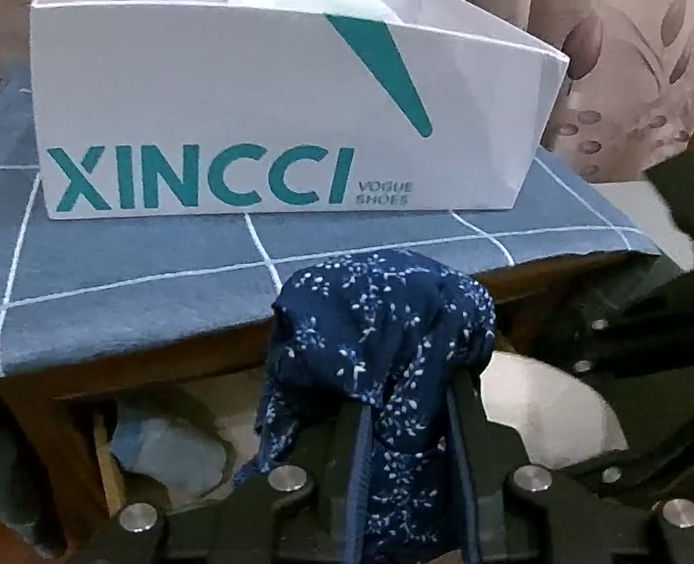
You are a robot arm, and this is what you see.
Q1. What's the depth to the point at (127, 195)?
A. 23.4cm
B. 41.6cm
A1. A. 23.4cm

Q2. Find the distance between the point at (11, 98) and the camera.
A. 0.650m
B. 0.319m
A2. B. 0.319m

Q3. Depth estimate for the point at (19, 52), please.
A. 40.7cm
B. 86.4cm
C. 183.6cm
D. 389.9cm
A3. A. 40.7cm

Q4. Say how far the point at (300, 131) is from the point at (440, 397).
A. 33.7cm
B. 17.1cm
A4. B. 17.1cm

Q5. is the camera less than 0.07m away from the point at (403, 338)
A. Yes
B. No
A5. B. No

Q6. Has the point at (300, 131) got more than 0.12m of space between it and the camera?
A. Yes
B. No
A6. A. Yes

